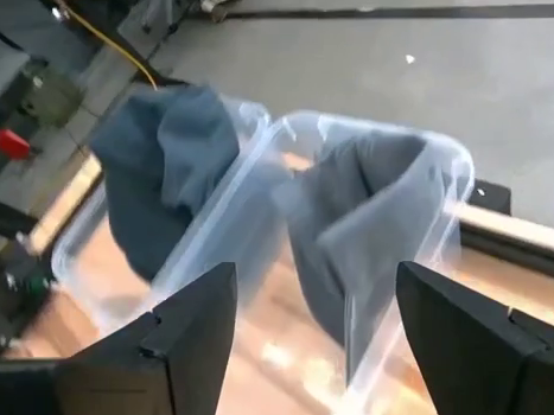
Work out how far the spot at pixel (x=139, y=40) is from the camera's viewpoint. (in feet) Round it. roughly 11 feet
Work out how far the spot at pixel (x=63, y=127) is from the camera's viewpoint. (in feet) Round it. roughly 11 feet
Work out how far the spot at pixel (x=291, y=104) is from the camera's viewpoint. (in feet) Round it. roughly 6 feet
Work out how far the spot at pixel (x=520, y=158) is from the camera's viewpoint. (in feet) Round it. roughly 4 feet
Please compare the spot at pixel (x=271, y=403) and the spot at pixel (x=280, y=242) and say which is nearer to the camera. the spot at pixel (x=271, y=403)
